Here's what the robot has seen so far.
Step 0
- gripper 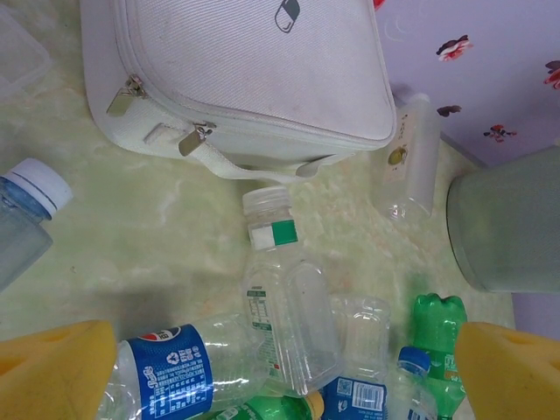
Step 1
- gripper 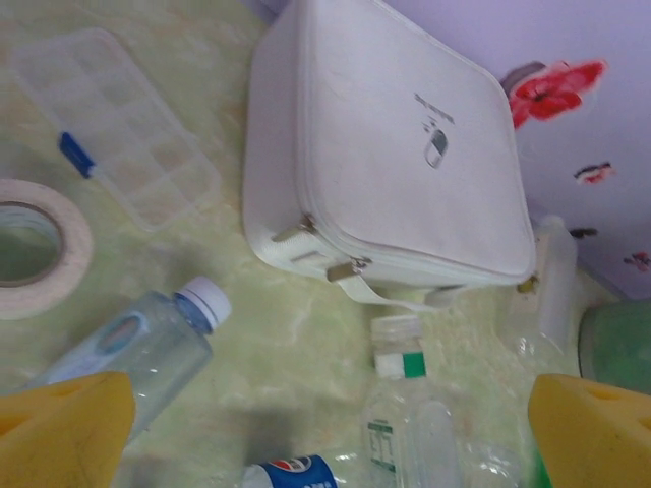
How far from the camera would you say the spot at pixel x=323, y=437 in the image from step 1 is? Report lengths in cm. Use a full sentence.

By my estimate, the spot at pixel x=323, y=437 in the image from step 1 is 30.1 cm from the camera.

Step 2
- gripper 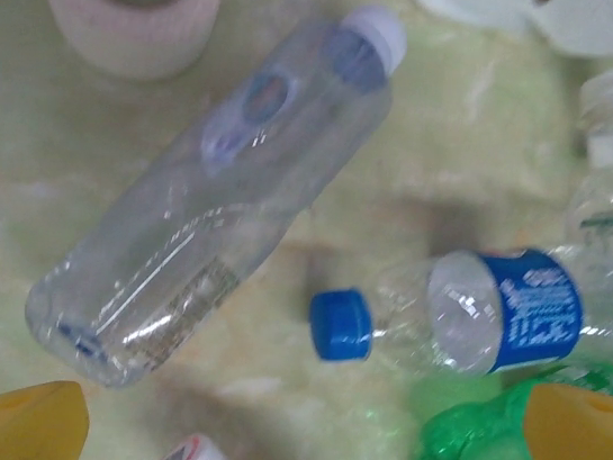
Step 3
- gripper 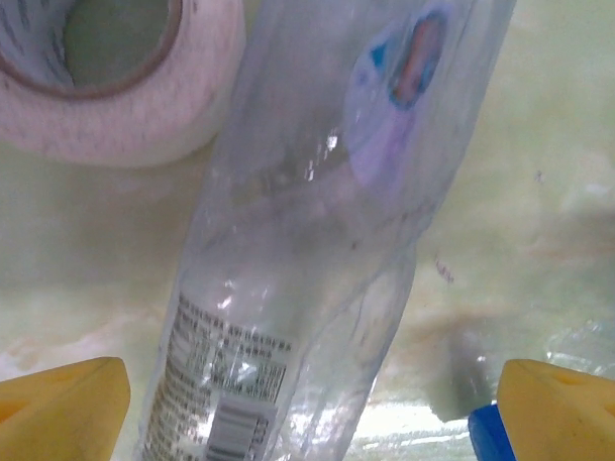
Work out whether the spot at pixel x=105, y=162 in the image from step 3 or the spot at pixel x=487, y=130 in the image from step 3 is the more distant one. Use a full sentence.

As for the spot at pixel x=105, y=162 in the image from step 3 and the spot at pixel x=487, y=130 in the image from step 3, the farther away is the spot at pixel x=487, y=130 in the image from step 3.

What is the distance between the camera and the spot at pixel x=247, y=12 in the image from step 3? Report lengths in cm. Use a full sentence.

Measured from the camera, the spot at pixel x=247, y=12 in the image from step 3 is 11.7 cm away.

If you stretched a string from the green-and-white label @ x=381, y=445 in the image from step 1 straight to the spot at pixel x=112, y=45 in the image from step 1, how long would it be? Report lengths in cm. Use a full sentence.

The vector from the green-and-white label @ x=381, y=445 in the image from step 1 to the spot at pixel x=112, y=45 in the image from step 1 has a length of 33.9 cm.

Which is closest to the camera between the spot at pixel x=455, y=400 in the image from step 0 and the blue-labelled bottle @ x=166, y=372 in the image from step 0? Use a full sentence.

Of the two, the spot at pixel x=455, y=400 in the image from step 0 and the blue-labelled bottle @ x=166, y=372 in the image from step 0, the one nearest the camera is the blue-labelled bottle @ x=166, y=372 in the image from step 0.

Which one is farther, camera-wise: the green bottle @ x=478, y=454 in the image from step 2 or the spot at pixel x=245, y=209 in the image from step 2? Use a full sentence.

Between the green bottle @ x=478, y=454 in the image from step 2 and the spot at pixel x=245, y=209 in the image from step 2, the more distant from the lens is the green bottle @ x=478, y=454 in the image from step 2.

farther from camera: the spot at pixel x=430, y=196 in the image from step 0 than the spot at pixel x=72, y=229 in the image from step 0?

yes

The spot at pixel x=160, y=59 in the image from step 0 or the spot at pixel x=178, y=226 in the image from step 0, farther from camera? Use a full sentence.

Between the spot at pixel x=160, y=59 in the image from step 0 and the spot at pixel x=178, y=226 in the image from step 0, the one lying at greater depth is the spot at pixel x=178, y=226 in the image from step 0.

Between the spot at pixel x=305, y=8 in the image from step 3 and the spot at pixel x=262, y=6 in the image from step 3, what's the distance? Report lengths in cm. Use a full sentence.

The distance of the spot at pixel x=305, y=8 in the image from step 3 from the spot at pixel x=262, y=6 in the image from step 3 is about 1.3 cm.

